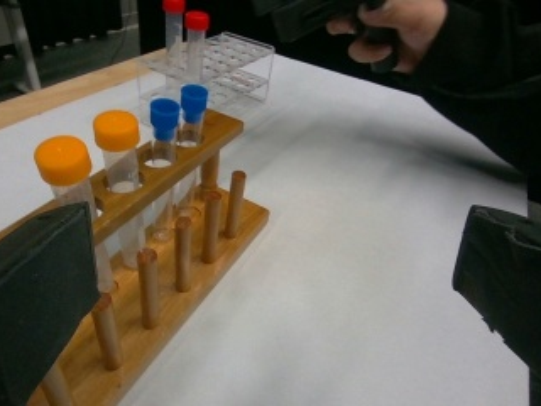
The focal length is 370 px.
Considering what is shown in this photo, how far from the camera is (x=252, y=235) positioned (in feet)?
0.957

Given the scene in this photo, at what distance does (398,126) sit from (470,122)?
0.112 m

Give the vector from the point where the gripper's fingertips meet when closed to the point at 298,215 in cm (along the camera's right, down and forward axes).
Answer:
(2.4, 0.4, 21.6)

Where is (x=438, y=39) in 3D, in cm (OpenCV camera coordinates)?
(15.0, -14.7, 34.1)

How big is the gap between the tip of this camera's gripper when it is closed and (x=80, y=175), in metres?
0.089

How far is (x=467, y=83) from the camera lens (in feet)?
1.206

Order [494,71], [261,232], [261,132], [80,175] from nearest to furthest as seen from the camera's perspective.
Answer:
[80,175]
[261,232]
[494,71]
[261,132]

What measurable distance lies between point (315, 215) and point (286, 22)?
6.27 inches

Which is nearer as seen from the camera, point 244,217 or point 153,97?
point 244,217

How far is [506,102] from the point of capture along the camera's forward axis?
36.7 cm

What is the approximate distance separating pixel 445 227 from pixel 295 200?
0.455 ft

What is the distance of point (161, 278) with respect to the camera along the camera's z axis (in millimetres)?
237

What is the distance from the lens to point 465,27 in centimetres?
33.9

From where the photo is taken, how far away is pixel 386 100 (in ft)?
1.832

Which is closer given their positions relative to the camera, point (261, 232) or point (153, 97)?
point (261, 232)

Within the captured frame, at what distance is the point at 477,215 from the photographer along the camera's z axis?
83 millimetres

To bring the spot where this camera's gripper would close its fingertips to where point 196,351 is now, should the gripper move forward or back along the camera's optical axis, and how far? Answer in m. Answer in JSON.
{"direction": "forward", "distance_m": 0.106}

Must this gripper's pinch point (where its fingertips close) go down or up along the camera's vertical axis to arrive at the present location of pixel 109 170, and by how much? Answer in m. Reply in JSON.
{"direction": "up", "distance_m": 0.024}

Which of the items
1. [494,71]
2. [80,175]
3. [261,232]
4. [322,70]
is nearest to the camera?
[80,175]

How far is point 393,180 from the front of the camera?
397 millimetres

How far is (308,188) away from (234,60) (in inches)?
6.92

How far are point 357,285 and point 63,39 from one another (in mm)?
2531

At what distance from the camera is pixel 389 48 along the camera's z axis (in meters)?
0.352

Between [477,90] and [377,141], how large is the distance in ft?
0.385

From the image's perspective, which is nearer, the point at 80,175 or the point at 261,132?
the point at 80,175

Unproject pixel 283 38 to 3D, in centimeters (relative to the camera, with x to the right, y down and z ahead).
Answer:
(0.9, -12.7, 28.3)

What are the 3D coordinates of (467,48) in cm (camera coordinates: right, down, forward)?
(17.7, -14.0, 34.5)
